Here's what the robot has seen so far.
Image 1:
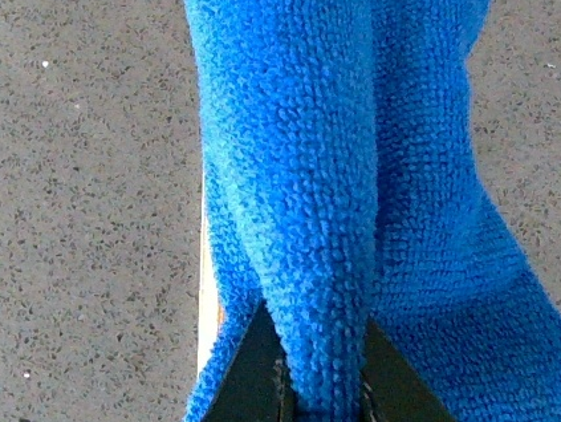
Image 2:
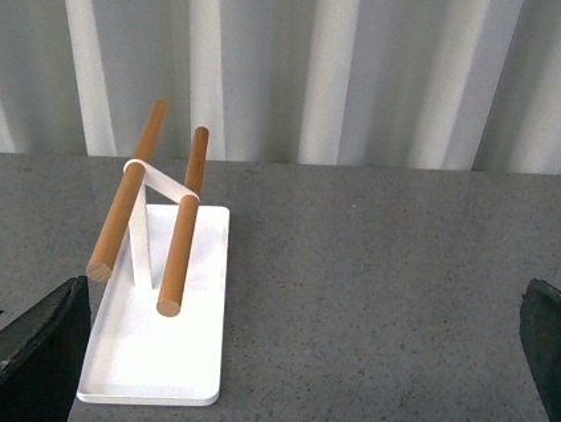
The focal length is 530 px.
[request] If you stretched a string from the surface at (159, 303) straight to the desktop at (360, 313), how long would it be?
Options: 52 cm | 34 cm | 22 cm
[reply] 22 cm
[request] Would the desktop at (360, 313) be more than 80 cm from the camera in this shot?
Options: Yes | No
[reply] No
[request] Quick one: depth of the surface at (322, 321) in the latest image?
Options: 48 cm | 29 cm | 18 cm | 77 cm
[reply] 48 cm
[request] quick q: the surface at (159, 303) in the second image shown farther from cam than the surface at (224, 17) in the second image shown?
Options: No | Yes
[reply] No
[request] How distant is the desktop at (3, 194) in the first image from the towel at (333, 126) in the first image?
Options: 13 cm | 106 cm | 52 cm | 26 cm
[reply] 26 cm
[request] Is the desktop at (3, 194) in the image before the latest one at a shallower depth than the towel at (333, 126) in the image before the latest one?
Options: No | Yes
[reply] No
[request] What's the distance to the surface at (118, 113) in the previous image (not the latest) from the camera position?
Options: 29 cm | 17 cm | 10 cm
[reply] 29 cm
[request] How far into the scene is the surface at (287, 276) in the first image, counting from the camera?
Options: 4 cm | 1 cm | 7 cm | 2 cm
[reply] 7 cm
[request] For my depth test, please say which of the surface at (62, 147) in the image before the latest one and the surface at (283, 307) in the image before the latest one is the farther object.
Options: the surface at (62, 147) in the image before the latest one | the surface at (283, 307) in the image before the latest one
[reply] the surface at (62, 147) in the image before the latest one
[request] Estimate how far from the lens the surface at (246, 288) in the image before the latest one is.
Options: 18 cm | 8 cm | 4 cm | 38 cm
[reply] 8 cm
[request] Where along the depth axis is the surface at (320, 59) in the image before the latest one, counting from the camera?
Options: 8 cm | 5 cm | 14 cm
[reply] 8 cm
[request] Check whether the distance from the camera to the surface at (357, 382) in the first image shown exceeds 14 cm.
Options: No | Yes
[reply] No
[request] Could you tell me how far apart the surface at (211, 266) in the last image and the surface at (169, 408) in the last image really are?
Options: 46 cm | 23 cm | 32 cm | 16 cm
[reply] 16 cm
